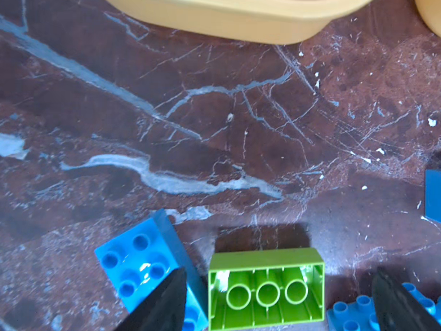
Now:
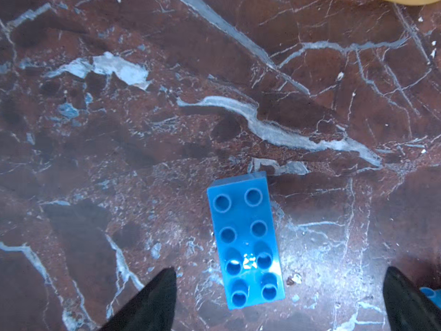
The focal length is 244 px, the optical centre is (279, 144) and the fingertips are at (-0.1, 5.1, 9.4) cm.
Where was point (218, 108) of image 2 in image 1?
[107, 166]
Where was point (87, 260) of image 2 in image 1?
out of view
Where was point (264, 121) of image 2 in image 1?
[158, 172]
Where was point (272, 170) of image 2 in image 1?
[173, 219]
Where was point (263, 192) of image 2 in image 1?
[150, 236]
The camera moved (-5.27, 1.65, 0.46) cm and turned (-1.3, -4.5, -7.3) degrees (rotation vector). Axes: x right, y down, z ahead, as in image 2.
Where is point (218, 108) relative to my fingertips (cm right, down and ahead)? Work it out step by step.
Same point in image 1: (107, 166)
Lens distortion: small
Corrected for the turn = (107, 166) rotated by (1.3, 4.5, 7.3) degrees = (133, 140)
Parallax in x = 133 - 218 = -85 px
Pixels from centre = 133 - 279 = -146 px
Depth = (focal length × move right - pixels from centre × move ahead) / parallax = (244 × (-5.27) - (-146) × 0.46) / (-85) = (-1285.88 - (-67.16)) / (-85) = -1218.72 / (-85) = 14.3 cm
Right of the camera = (x - centre x) × depth / focal length = (218 - 279) × 14.3 / 244 = -3.6 cm
Down from the camera = (y - centre y) × depth / focal length = (108 - 144) × 14.3 / 244 = -2.1 cm
From the fingertips = (right, down, depth) - fingertips = (-3.6, -2.1, 14.3) - (-0.1, 5.1, 9.4) = (-3.5, -7.2, 4.9) cm
Between the fingers? no
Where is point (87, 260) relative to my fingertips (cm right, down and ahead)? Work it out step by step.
Same point in image 1: out of view, so can't triangulate
Estimated depth ≈ 14.4 cm
Right of the camera ≈ -11.4 cm
Down from the camera ≈ 6.4 cm
From the fingertips = (right, down, depth) - fingertips = (-11.4, 6.4, 14.4) - (-0.1, 5.1, 9.4) = (-11.3, 1.3, 5.0) cm
Between the fingers? no
